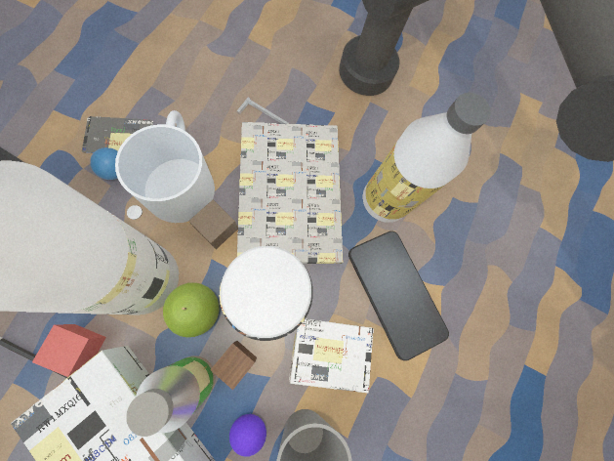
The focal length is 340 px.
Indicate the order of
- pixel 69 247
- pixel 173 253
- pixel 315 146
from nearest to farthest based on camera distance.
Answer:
pixel 69 247, pixel 173 253, pixel 315 146

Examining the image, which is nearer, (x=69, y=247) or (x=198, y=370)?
(x=69, y=247)

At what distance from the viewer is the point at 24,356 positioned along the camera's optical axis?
1.243ft

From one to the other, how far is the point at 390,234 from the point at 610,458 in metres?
0.379

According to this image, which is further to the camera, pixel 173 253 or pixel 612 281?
pixel 612 281

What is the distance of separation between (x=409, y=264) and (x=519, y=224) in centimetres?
18.1

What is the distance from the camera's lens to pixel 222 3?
533 millimetres

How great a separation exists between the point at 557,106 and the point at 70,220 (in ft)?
2.193

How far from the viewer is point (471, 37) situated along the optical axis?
56.5 centimetres

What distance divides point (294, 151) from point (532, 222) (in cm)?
35.5

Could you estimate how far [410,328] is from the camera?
427 millimetres

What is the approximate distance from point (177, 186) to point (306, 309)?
10.51 inches

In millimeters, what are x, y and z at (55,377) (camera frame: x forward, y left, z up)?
(382, 283, -165)

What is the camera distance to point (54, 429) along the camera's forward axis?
1.033ft

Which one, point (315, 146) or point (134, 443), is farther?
point (315, 146)

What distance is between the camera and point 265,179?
45.4 cm

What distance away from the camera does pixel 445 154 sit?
30.5 cm

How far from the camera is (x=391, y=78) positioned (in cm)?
49.3

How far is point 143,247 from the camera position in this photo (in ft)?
1.028

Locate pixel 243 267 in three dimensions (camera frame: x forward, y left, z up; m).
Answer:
(0.286, 0.053, -0.031)

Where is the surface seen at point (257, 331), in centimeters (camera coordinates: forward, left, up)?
(27.4, 4.0, -8.1)

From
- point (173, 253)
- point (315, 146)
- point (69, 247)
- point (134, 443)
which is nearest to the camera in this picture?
point (69, 247)

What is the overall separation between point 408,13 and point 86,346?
0.520 meters
